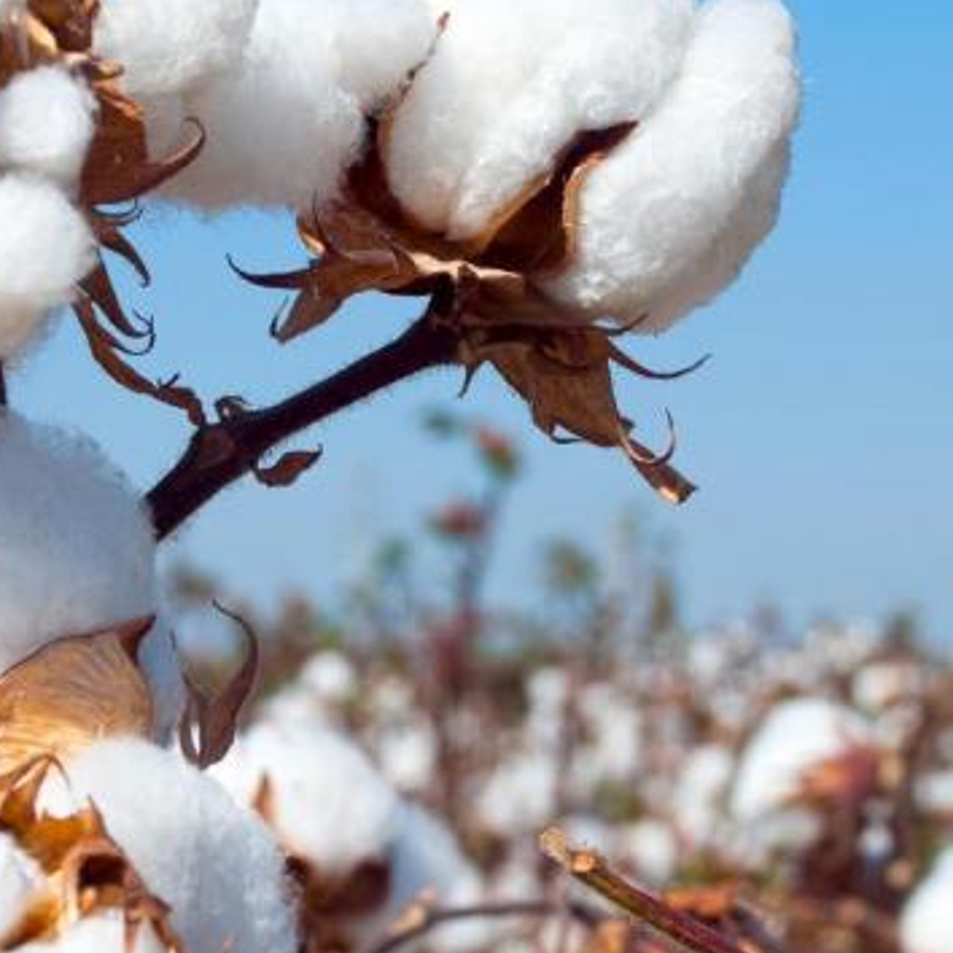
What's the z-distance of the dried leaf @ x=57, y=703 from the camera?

roughly 56.4cm

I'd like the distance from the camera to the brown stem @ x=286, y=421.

roughly 61.2cm

